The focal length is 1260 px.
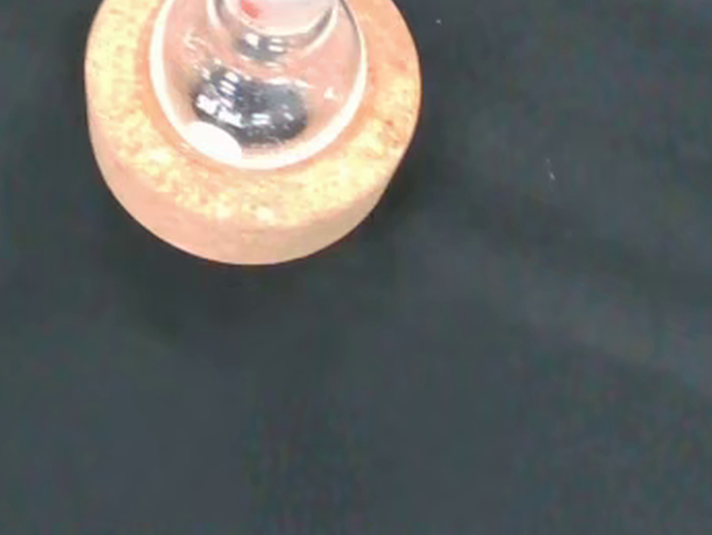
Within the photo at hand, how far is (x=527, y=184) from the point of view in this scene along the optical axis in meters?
0.33

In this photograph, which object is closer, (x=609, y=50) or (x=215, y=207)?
(x=215, y=207)

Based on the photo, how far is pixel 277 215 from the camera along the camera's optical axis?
0.29 metres

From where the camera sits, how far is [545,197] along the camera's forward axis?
33.3 centimetres

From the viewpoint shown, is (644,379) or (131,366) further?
(644,379)

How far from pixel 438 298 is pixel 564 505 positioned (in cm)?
5.9

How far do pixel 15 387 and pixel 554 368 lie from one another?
0.429 ft

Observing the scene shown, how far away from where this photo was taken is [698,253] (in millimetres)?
337

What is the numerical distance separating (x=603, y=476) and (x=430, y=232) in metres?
0.07

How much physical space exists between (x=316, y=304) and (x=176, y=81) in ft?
0.22

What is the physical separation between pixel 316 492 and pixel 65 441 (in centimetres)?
5.9

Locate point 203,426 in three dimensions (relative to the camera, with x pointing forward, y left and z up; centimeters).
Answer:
(29.8, 3.6, -3.7)

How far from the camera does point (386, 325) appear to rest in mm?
314

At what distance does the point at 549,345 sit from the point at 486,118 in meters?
0.06

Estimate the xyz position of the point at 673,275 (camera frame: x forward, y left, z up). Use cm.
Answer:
(33.3, -8.4, -0.2)

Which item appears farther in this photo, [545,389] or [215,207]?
[545,389]

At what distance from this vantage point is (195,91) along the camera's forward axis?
284 mm

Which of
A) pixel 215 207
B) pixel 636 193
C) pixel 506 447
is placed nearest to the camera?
pixel 215 207

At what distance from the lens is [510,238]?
32.8cm

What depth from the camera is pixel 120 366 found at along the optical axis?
29.9 centimetres

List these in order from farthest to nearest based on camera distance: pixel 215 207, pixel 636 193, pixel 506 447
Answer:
pixel 636 193, pixel 506 447, pixel 215 207

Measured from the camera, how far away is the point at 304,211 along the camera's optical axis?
0.950 feet

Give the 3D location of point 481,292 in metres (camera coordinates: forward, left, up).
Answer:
(0.322, -0.032, -0.006)
